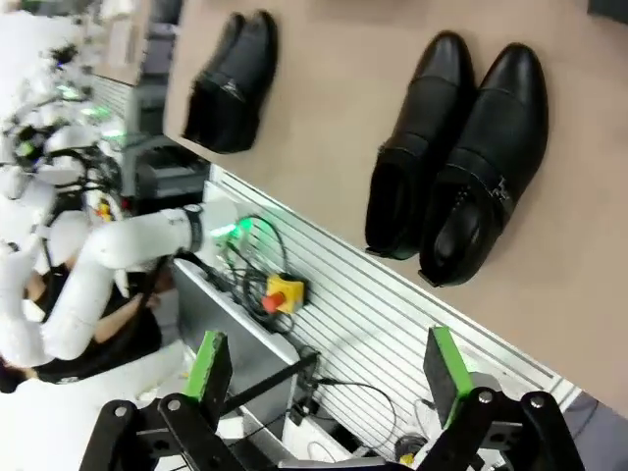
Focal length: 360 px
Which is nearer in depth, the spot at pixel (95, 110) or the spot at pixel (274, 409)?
the spot at pixel (274, 409)

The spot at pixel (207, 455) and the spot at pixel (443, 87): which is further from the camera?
the spot at pixel (443, 87)

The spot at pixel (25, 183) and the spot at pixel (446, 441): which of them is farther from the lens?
the spot at pixel (25, 183)

